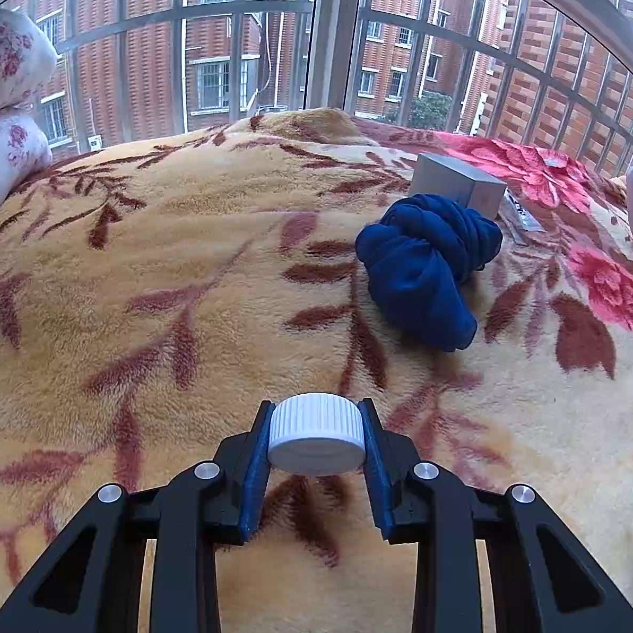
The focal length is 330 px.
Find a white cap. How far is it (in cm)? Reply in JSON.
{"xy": [317, 428], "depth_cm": 9.3}
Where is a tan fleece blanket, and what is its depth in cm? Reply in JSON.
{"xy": [149, 290], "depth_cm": 17.6}
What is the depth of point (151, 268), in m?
0.189
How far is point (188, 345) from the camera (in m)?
0.160
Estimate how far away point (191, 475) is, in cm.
7.5
